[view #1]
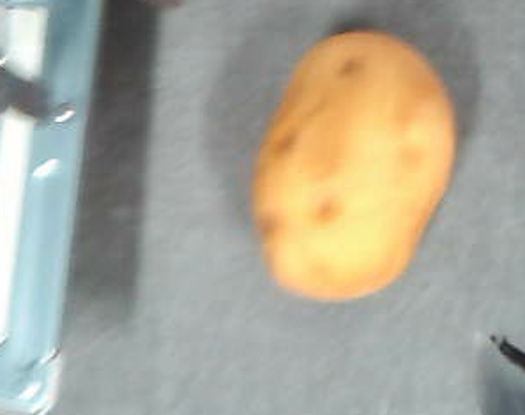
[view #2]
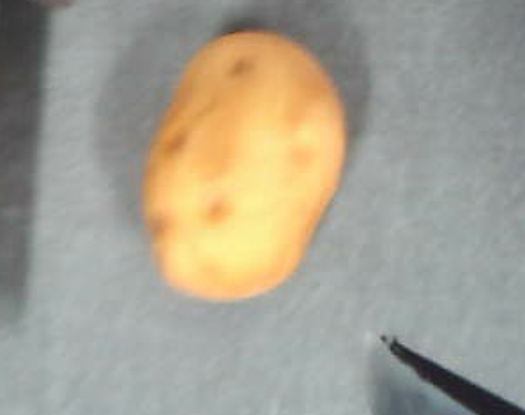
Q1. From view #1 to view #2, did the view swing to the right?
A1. yes

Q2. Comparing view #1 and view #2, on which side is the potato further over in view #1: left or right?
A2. right

